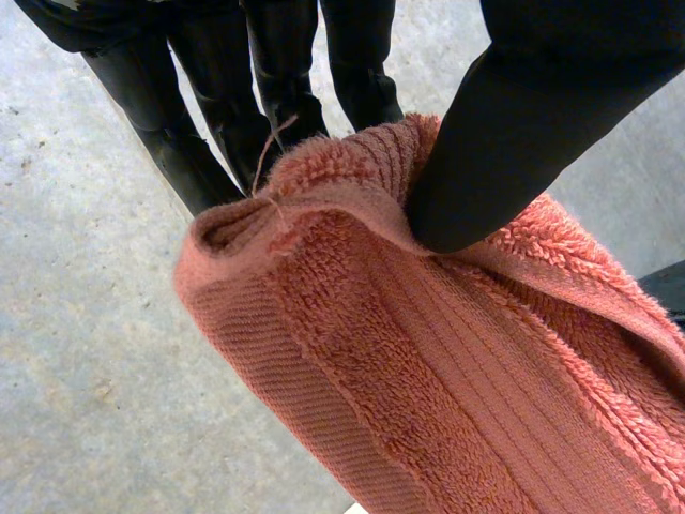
At what distance from the camera does pixel <178, 221> appear? (Unit: mm) Return JSON.

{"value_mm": 707}

At what distance from the camera does pixel <138, 211> appear? (Unit: mm) Return JSON.

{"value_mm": 686}

At what distance from the camera does pixel <33, 473> appear? (Unit: mm) Return JSON.

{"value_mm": 591}

